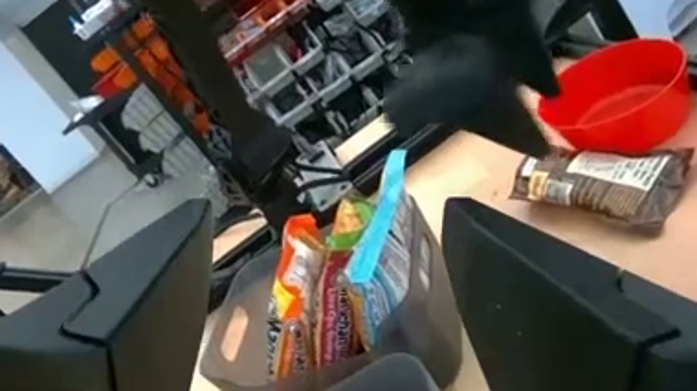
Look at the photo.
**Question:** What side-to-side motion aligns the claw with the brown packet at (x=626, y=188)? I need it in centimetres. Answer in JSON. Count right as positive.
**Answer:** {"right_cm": 24.9}

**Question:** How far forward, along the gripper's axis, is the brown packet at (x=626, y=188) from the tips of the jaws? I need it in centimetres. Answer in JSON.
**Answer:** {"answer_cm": 28.9}

